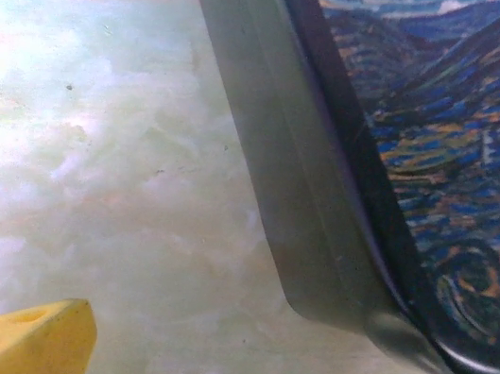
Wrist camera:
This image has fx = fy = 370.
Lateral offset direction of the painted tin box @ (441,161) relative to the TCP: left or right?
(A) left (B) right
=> B
